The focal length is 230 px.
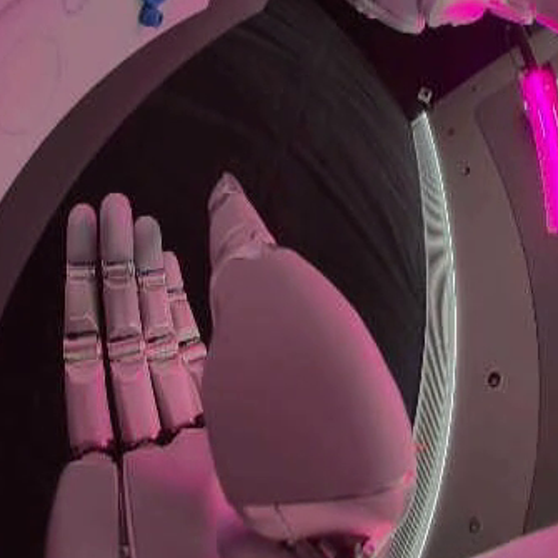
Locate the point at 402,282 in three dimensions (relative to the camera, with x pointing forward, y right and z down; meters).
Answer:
(1.238, 0.726, 0.009)

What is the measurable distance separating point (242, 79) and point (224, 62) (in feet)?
0.37

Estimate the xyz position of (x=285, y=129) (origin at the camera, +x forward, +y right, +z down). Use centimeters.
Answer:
(95.8, 4.6, -54.9)

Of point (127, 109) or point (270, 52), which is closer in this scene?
point (127, 109)

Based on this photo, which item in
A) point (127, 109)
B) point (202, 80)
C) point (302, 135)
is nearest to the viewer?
point (127, 109)

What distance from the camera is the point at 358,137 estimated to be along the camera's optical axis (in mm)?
1358

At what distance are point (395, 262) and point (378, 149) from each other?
731mm

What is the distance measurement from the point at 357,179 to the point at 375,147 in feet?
1.60

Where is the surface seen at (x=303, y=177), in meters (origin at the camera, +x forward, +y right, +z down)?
(0.943, 0.114, -0.349)

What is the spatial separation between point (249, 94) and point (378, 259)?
898 mm

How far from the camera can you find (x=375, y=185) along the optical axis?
131.4 cm

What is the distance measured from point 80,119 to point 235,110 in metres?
0.79

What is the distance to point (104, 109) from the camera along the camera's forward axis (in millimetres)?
185

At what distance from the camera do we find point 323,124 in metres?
1.15

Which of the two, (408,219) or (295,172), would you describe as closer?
(295,172)

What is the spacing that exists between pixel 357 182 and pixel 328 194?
295 mm

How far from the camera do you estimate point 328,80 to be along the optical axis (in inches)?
53.78

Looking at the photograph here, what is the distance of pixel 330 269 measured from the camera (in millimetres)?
909

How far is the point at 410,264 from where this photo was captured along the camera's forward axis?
1357 millimetres

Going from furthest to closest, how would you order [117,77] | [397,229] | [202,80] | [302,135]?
[397,229] > [302,135] > [202,80] > [117,77]

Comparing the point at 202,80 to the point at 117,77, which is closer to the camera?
the point at 117,77

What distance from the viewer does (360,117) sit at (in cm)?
147.7

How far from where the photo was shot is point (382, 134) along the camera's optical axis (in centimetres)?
163.8
